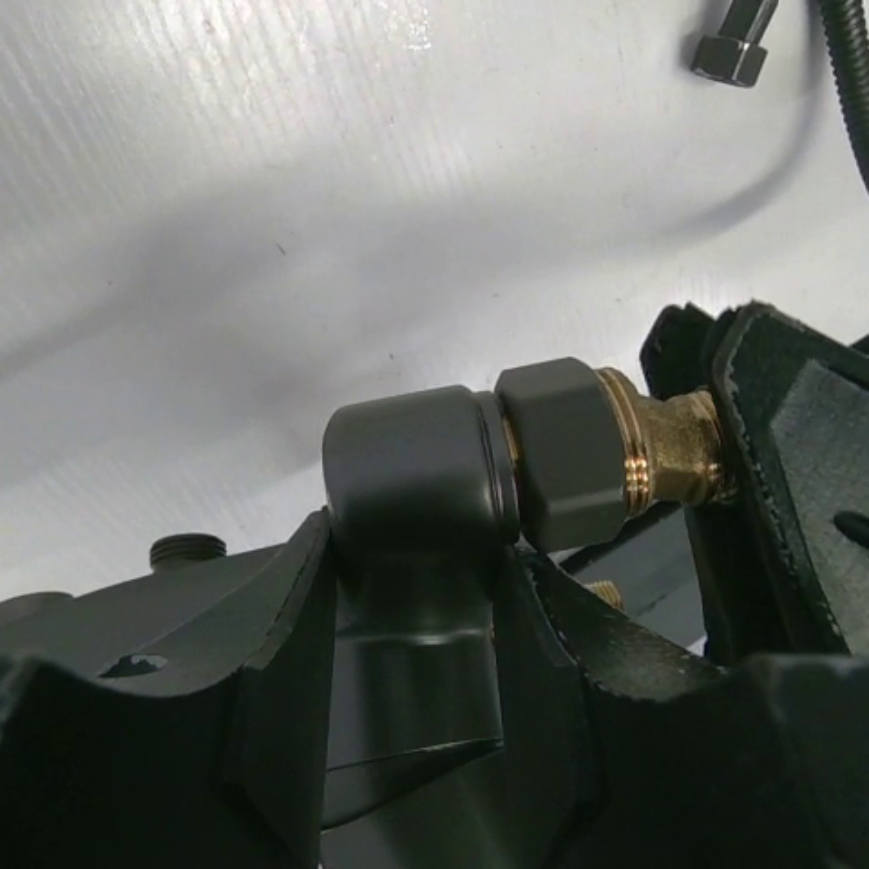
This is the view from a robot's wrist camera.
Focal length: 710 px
At full length, the dark nut @ (558, 411) measures close to 3.2 cm.
The dark nut @ (558, 411) appears at a camera distance of 12.1 cm.
The span of the dark nut @ (558, 411) from edge to edge is 1.8 cm.
